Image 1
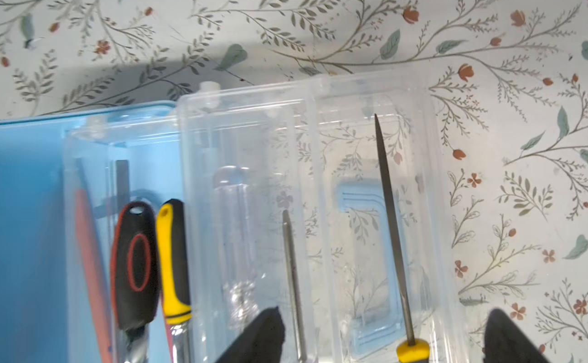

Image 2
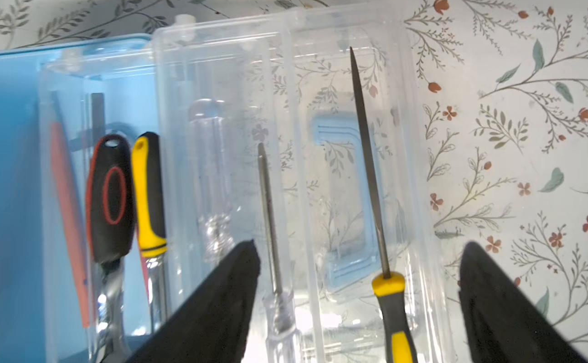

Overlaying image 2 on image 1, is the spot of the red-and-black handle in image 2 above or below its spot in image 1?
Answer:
Above.
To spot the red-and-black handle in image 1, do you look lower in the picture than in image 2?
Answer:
Yes.
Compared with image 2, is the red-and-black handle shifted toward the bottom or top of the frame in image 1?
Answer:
Bottom.
